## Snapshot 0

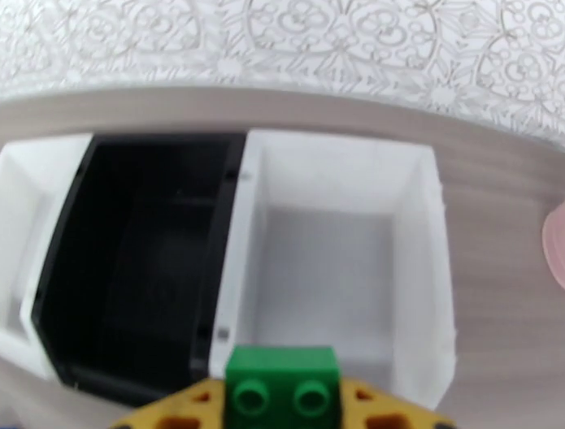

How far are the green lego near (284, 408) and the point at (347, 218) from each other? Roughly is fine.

Around 20 centimeters

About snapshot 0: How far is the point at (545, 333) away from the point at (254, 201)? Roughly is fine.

Around 27 centimeters

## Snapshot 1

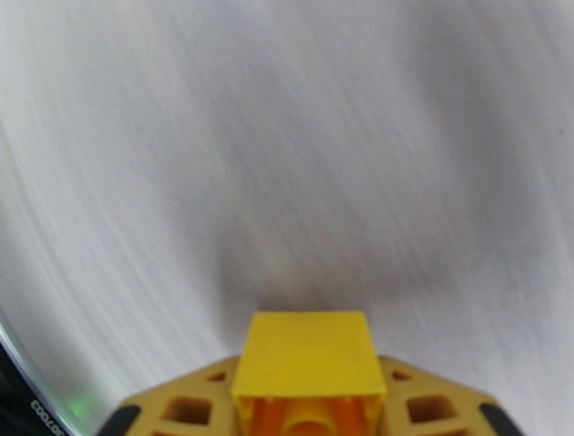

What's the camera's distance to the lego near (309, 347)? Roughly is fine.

Around 8 centimeters

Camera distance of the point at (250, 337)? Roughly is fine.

Around 9 centimeters

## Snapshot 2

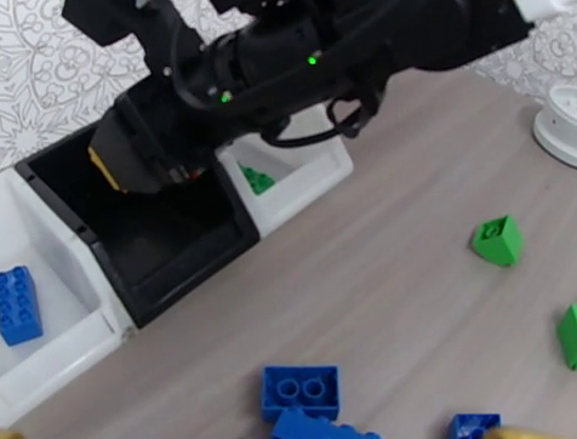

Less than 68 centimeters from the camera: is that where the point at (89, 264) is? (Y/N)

Y

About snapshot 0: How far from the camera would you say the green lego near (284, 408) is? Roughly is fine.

Around 8 centimeters

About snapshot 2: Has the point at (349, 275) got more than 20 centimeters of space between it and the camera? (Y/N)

Y

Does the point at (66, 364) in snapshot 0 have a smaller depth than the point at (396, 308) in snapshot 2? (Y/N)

Y

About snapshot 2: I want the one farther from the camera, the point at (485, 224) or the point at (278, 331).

The point at (485, 224)

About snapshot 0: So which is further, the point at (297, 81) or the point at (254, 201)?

The point at (297, 81)

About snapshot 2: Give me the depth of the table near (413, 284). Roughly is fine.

Around 40 centimeters

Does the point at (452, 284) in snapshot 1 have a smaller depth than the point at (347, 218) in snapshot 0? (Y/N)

Y

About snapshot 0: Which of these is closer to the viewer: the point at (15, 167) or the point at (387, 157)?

The point at (387, 157)

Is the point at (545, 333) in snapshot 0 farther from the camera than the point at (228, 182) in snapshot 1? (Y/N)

Y

